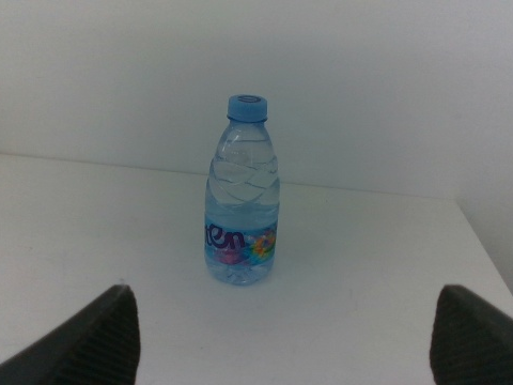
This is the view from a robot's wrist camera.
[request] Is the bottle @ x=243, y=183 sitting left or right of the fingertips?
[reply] left
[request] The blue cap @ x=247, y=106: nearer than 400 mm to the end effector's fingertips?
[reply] yes
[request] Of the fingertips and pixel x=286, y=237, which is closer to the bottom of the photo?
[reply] the fingertips
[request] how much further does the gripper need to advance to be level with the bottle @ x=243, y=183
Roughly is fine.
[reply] about 274 mm
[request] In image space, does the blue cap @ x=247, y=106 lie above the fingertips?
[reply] yes
